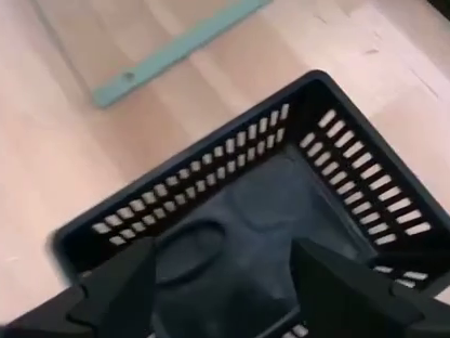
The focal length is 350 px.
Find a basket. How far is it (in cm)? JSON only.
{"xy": [295, 173], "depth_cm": 21.5}
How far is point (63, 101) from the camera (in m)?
0.235
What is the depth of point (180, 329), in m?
0.197
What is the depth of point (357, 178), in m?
0.186
